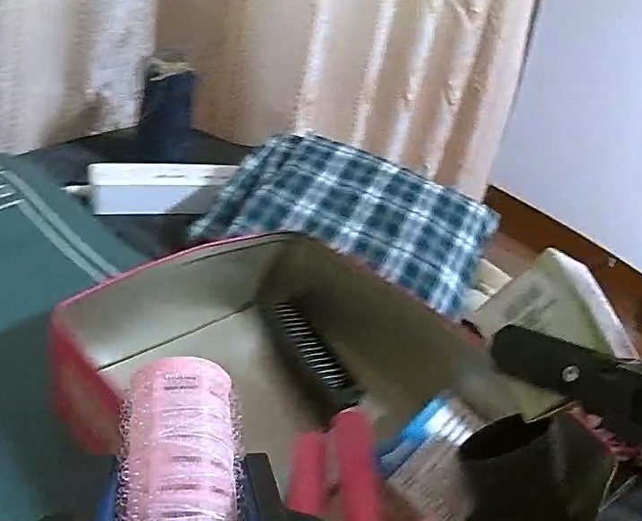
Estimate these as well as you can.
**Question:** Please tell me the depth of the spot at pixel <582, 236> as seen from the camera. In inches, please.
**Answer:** ~101.8 inches

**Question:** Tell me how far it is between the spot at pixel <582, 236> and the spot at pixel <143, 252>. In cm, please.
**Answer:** ~264.9 centimeters

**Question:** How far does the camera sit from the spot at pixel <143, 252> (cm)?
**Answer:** ~39.3 centimeters

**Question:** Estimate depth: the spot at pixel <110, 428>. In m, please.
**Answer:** ~0.201 meters

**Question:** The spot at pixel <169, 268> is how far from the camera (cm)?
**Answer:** ~28.7 centimeters

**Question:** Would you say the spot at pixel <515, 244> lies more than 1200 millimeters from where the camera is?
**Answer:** yes

